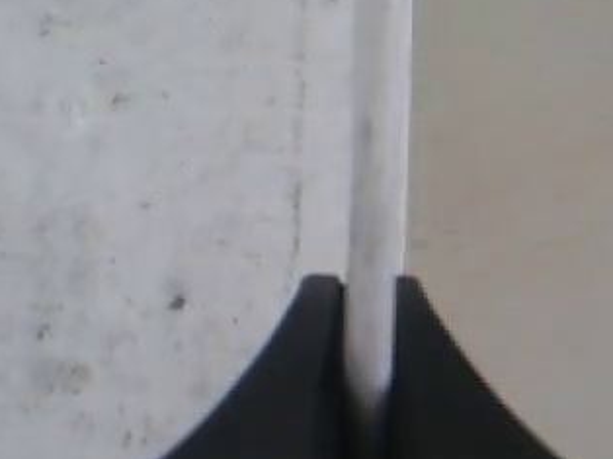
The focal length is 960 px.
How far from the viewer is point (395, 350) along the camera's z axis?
0.097 m

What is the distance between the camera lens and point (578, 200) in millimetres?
292

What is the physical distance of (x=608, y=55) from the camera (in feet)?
0.973

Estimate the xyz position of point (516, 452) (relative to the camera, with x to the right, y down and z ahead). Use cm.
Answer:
(1.7, 1.8, 8.0)

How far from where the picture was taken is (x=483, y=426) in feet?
0.275

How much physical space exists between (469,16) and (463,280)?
0.084 meters

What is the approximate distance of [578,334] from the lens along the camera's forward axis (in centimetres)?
28.7

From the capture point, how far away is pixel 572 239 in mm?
291

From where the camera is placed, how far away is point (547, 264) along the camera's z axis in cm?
29.1

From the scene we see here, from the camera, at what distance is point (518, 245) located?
29.3cm

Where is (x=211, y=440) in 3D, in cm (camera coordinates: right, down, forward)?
(-0.8, 1.7, 8.1)

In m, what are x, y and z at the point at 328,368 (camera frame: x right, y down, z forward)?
(0.002, 0.013, 0.094)

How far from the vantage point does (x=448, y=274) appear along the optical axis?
11.59 inches

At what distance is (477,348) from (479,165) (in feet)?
0.181
